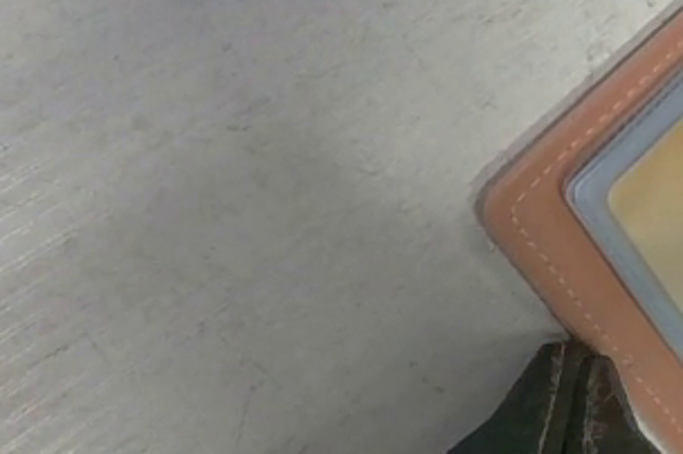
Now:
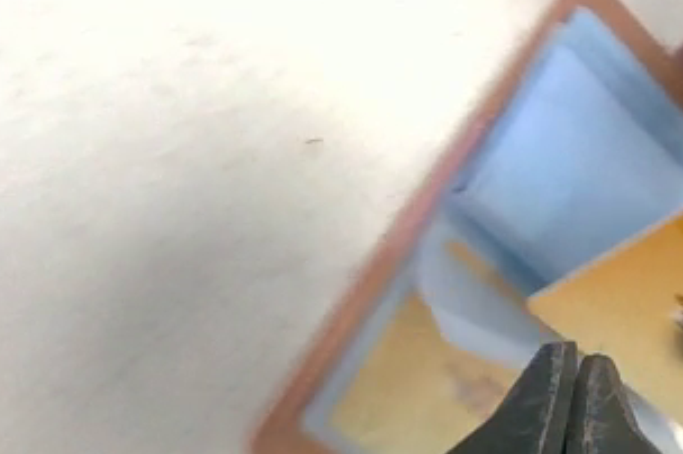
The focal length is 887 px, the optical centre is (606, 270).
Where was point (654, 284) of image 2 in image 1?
moved
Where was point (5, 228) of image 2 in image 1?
out of view
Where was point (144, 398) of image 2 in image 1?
[269, 168]
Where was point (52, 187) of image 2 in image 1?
out of view
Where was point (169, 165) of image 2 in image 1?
out of view
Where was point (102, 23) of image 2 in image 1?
out of view
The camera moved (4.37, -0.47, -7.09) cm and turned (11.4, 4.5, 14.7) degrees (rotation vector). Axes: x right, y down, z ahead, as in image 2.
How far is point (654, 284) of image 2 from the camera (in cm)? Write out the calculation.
Same point in image 1: it moved, so can't triangulate
Depth by eye ≈ 17.8 cm
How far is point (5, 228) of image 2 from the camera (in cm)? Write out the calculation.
Same point in image 1: out of view, so can't triangulate
Depth by eye ≈ 16.8 cm
